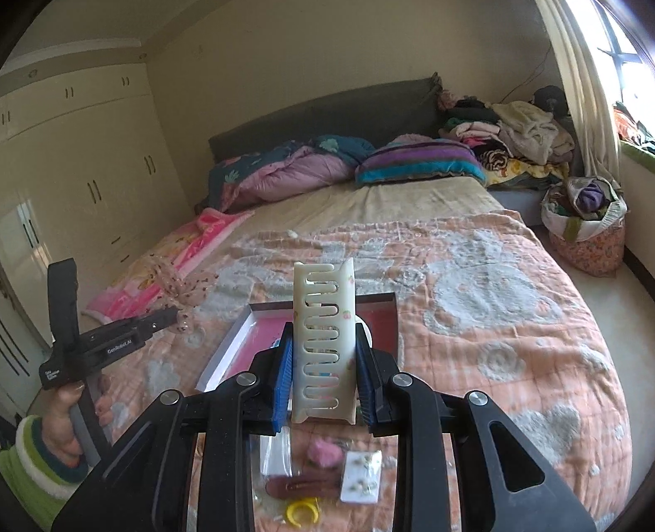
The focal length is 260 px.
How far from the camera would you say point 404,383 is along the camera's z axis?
0.07 m

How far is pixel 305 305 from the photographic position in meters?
0.11

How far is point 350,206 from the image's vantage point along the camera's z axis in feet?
3.30

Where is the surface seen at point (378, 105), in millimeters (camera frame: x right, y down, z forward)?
(401, -1261, 1687)

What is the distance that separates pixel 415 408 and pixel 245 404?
5.2cm

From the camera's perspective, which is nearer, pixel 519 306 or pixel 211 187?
pixel 519 306

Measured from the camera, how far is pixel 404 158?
1.08 metres

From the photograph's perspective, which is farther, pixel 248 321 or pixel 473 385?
pixel 248 321

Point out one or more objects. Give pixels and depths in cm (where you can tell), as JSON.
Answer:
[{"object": "white earring card", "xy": [362, 475], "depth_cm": 20.5}, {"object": "yellow ring clip", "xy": [302, 511]}, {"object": "brown hair clip", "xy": [303, 486], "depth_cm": 20.4}, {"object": "cream comb clip", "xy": [326, 340], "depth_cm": 10.5}, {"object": "peach quilt", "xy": [513, 328], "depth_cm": 31.2}]

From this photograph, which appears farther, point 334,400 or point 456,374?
point 456,374

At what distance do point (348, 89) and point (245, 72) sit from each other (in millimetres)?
1029

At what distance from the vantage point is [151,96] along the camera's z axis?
6.485 feet

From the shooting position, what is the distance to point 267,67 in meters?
1.79

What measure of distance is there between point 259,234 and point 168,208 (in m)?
2.21

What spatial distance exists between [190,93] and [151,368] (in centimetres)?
282.5

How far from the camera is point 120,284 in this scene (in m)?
0.99

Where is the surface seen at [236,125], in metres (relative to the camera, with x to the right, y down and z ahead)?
(-0.899, -1.402, 2.142)

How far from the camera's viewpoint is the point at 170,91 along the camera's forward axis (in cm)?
197.5
